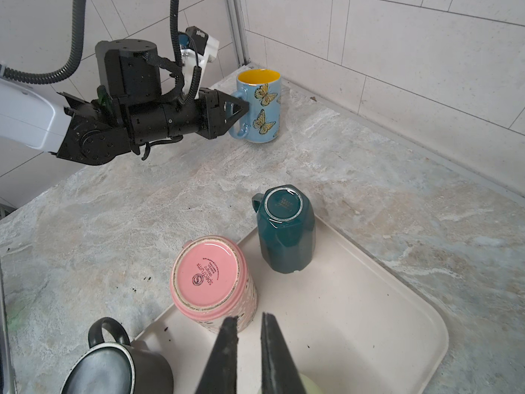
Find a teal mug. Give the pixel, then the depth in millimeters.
(284, 232), 300 mm

